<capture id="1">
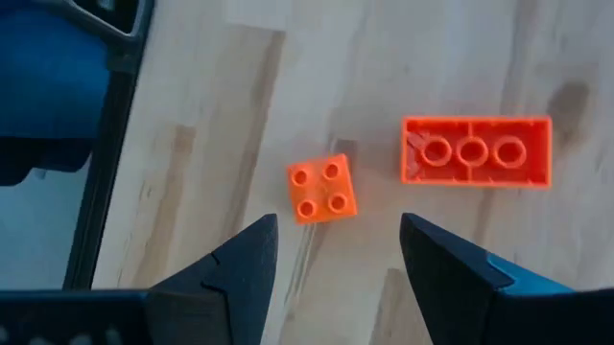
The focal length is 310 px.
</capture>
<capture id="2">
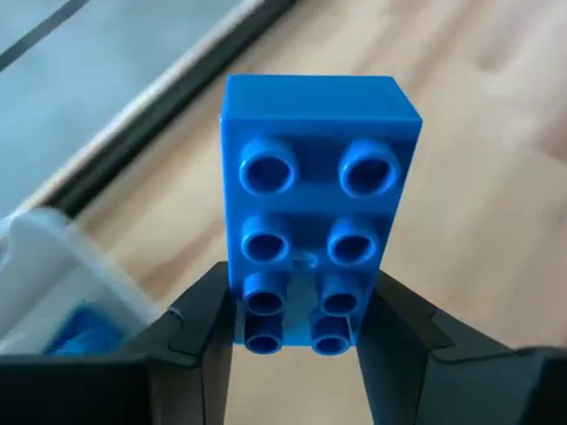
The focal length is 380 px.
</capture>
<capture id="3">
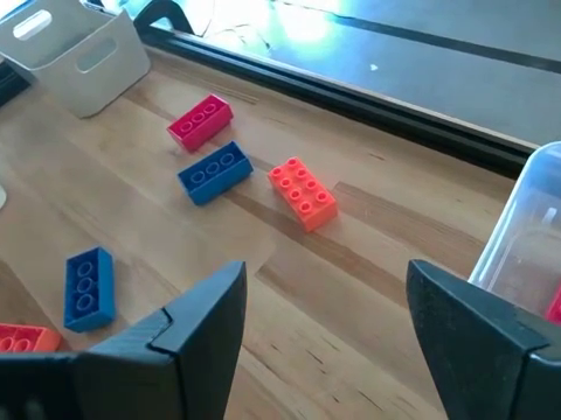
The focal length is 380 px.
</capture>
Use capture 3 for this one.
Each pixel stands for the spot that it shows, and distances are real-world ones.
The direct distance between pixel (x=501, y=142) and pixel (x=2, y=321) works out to 0.459 m.
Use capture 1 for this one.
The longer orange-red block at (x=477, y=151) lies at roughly 0.145 m from the camera.
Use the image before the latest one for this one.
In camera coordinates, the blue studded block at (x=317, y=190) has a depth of 0.071 m.
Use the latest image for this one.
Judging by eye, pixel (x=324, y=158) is 0.363 m from the camera.
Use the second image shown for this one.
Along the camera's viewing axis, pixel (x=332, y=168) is 0.069 m out.
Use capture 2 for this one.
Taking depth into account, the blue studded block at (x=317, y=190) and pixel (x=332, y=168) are 0.005 m apart.
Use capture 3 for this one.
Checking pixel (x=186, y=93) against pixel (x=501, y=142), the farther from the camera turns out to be pixel (x=186, y=93).
